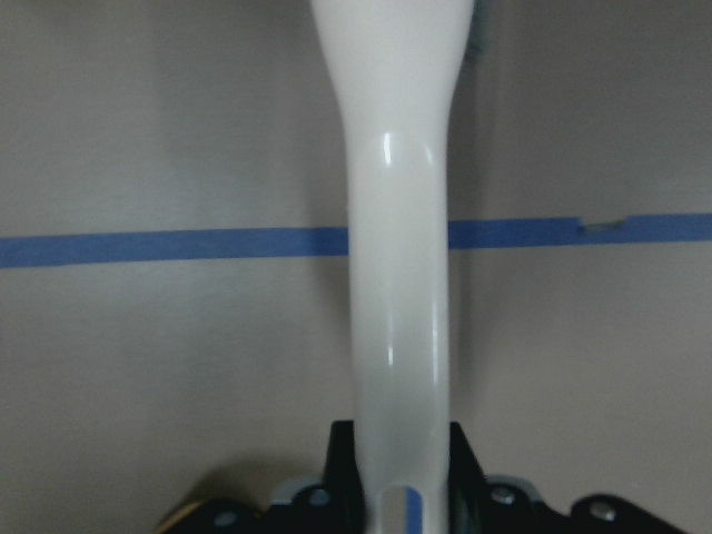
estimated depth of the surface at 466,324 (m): 0.18
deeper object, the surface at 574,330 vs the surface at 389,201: surface at 574,330
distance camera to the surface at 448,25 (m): 0.11
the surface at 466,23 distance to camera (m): 0.11
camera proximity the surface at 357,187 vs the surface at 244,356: surface at 357,187
